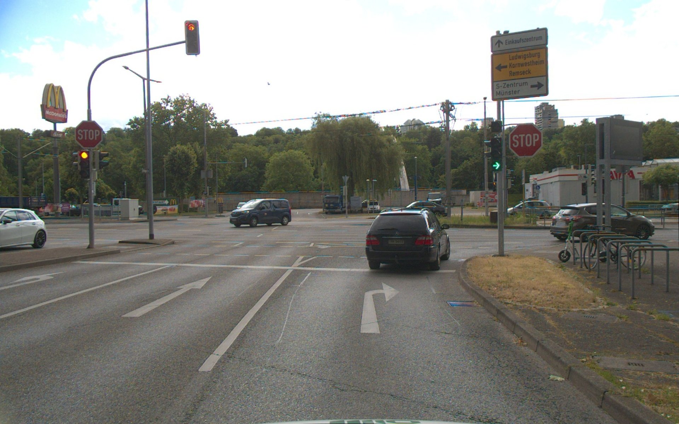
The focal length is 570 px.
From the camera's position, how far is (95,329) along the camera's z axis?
717cm

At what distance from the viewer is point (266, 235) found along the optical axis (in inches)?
1168

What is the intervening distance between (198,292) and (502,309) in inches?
213

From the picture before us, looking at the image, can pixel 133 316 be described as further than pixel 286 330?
Yes

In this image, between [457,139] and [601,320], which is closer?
[601,320]

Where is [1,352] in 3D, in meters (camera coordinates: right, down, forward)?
(-3.56, 1.42, 5.92)

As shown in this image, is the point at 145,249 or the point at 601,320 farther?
the point at 145,249

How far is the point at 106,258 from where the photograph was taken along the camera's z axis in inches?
704

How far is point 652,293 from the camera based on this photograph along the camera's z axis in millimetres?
10663

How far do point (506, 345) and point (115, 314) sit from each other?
5.34 m

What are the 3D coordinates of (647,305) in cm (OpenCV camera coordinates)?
(496, 152, 937)

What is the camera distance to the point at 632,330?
7.46 metres

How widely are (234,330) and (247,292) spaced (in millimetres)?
3348

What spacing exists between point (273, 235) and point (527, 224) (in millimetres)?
13814

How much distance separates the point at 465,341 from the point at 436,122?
122 ft

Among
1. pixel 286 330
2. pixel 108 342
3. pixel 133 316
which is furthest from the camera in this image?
pixel 133 316

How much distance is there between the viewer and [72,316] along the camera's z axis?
8080 mm

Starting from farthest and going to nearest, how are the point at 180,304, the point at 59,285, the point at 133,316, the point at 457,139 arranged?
the point at 457,139 > the point at 59,285 > the point at 180,304 > the point at 133,316

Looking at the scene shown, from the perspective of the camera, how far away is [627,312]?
8.89 m

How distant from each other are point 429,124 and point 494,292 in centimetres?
3405

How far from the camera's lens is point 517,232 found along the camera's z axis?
28.5 metres

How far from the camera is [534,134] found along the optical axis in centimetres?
1552

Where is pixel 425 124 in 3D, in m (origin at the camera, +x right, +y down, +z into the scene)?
(6.08, -6.08, 43.23)
